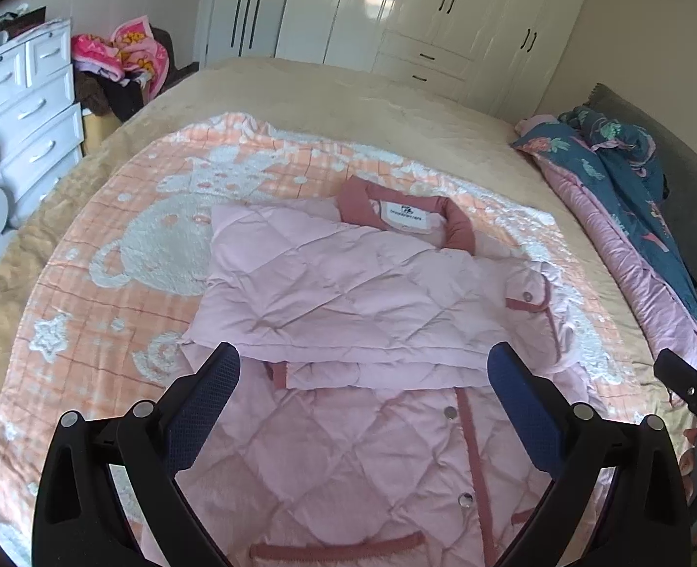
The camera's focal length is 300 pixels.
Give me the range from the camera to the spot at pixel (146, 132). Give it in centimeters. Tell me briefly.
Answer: Approximately 51.0 centimetres.
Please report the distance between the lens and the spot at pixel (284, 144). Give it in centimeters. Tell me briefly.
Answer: About 54.9 centimetres from the camera.
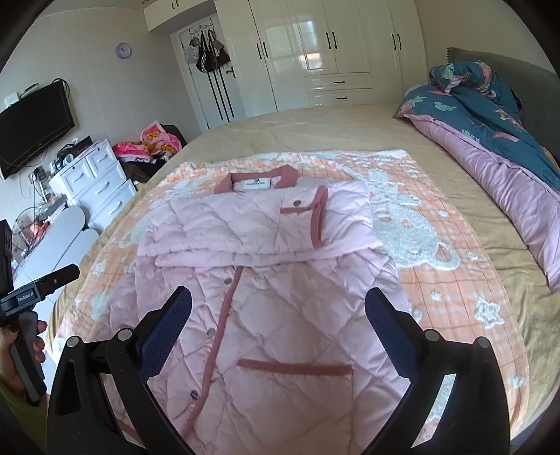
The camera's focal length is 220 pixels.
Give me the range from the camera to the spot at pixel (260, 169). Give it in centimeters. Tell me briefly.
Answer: Approximately 68.7 centimetres.
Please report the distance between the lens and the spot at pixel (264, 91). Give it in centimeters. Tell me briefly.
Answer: About 221.6 centimetres from the camera.
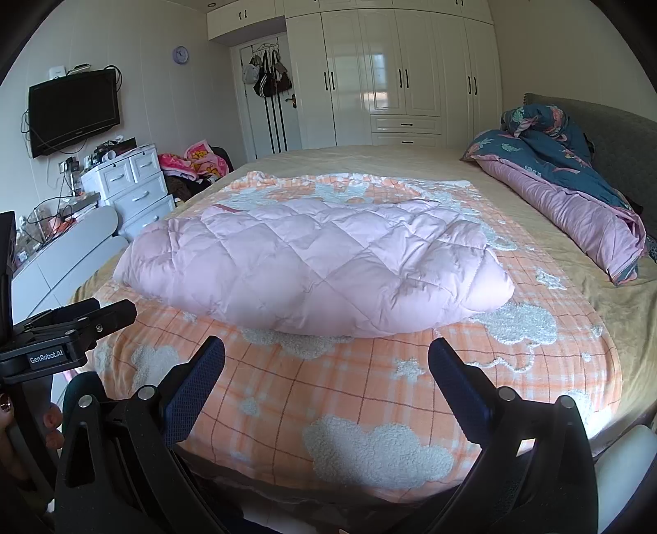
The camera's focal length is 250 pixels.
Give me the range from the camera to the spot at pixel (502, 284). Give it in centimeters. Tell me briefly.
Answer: Approximately 22.2 centimetres.
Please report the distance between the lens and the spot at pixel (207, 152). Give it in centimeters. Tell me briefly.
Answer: About 211.2 centimetres from the camera.
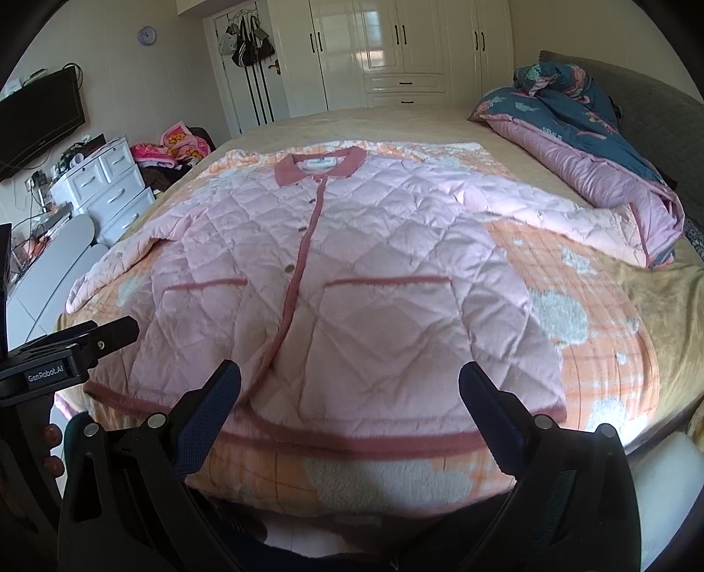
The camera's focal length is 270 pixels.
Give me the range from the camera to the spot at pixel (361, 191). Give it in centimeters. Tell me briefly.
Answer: Approximately 49.5 centimetres.
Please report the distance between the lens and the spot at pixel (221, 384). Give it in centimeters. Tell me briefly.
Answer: About 9.0 centimetres from the camera.
